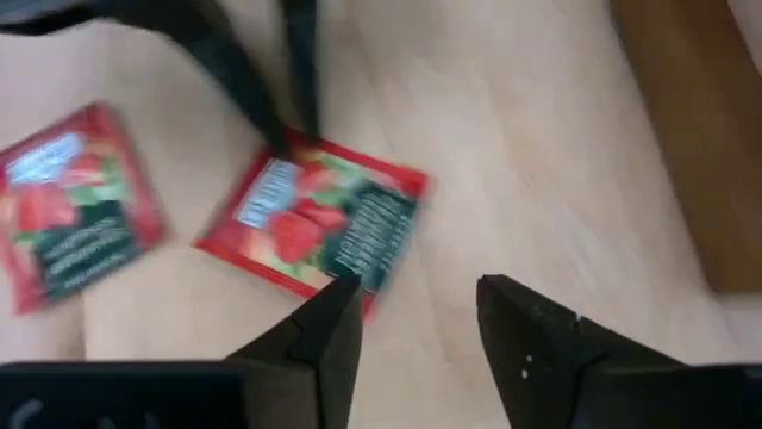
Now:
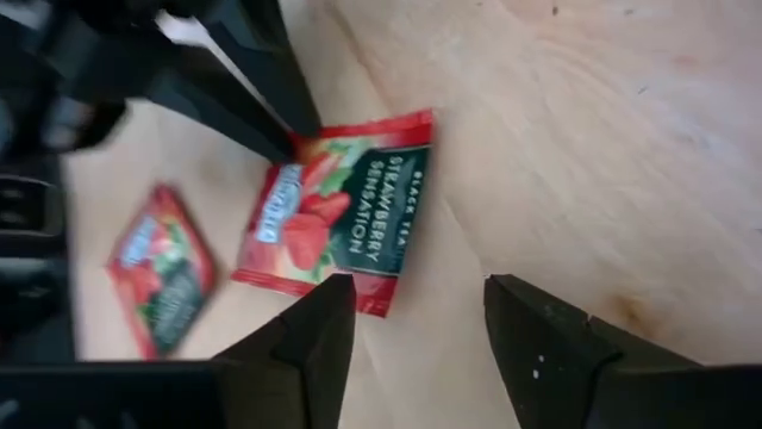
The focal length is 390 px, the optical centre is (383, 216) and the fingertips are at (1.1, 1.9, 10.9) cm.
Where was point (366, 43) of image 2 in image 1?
[384, 87]
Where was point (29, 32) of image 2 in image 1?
out of view
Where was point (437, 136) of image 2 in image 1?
[424, 195]
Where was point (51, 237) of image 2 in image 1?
out of view
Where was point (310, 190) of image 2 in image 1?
[304, 193]
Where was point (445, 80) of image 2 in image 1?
[440, 153]
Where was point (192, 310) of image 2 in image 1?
[116, 260]
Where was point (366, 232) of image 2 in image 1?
[352, 249]
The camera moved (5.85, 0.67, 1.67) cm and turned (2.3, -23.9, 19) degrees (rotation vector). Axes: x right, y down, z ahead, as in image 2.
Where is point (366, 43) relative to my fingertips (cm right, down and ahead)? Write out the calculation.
Same point in image 1: (384, 87)
Lens distortion: small
Without the rotation = (384, 87) rotated by (-2.3, 23.9, -19) degrees = (508, 75)
Disparity in x = 508 - 366 = 142 px
Pixels from centre = 508 - 383 = 125 px
Depth = (focal length * move right - pixels from centre * move ahead) / disparity = (390 * 5.85 - 125 * 1.67) / 142 = (2281.5 - 208.75) / 142 = 2072.75 / 142 = 14.6 cm
Right of the camera = (x - centre x) * depth / focal length = (366 - 383) * 14.6 / 390 = -0.6 cm
Down from the camera = (y - centre y) * depth / focal length = (43 - 216) * 14.6 / 390 = -6.5 cm
Offset = (right, down, depth) - fingertips = (-0.6, -6.5, 14.6) - (1.1, 1.9, 10.9) = (-1.7, -8.4, 3.7) cm
Between the fingers? no
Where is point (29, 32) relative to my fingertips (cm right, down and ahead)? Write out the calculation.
Same point in image 1: out of view, so can't triangulate
Estimated depth: about 12.3 cm
Right of the camera = (x - centre x) * depth / focal length = (29 - 383) * 12.3 / 390 = -11.2 cm
Down from the camera = (y - centre y) * depth / focal length = (32 - 216) * 12.3 / 390 = -5.8 cm
Offset = (right, down, depth) - fingertips = (-11.2, -5.8, 12.3) - (1.1, 1.9, 10.9) = (-12.3, -7.7, 1.4) cm
Between the fingers? no
